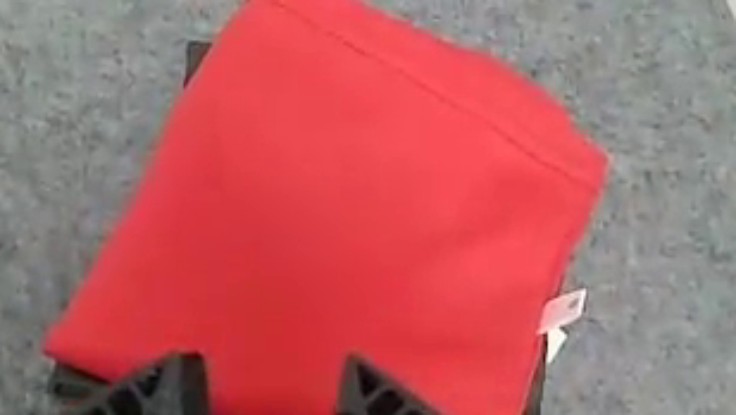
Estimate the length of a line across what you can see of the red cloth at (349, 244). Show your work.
Real size ≈ 13.6 cm
Opposite edges: (152, 152), (536, 331)
Apparent size = √((536 - 152)² + (331 - 152)²) = 424 px
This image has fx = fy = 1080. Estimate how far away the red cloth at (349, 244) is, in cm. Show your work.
Depth = focal length × real size / apparent size = 1080 × 13.6 / 424 = 34.6 cm
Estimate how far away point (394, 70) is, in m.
0.377
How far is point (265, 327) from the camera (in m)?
0.323
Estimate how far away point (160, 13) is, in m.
0.427
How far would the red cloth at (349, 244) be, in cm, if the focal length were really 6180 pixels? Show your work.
Depth = focal length × real size / apparent size = 6180 × 13.6 / 424 = 198.2 cm
